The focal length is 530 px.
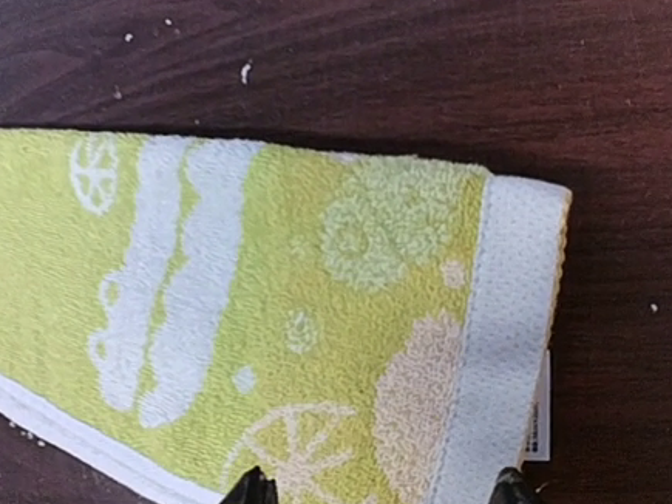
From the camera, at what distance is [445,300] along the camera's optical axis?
0.407 ft

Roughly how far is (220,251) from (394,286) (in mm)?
56

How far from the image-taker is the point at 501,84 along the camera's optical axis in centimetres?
13.7

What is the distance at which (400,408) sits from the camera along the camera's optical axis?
128 millimetres

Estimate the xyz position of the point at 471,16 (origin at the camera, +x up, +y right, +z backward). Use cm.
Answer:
(7.0, 4.0, -14.1)

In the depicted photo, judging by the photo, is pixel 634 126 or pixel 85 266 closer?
pixel 634 126

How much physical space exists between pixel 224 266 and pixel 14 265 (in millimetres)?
116

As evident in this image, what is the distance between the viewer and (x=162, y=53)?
7.27 inches

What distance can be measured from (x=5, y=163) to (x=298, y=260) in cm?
16.4

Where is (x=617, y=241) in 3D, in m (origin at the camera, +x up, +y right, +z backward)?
(0.002, 0.073, -0.122)

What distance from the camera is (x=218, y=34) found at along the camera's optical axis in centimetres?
17.5

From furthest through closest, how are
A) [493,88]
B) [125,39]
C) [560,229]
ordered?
[125,39]
[493,88]
[560,229]

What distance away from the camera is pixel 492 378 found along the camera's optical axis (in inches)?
4.65

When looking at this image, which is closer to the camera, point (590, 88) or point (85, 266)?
point (590, 88)

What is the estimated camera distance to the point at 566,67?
0.130m

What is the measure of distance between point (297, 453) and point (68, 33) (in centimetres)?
20.8

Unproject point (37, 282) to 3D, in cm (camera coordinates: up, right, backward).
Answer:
(-1.4, -12.2, -19.2)

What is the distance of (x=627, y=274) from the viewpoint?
12.1 centimetres

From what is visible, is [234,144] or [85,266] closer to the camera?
[234,144]

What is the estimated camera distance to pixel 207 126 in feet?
0.566

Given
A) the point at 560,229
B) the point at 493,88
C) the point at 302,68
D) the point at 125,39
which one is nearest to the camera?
the point at 560,229
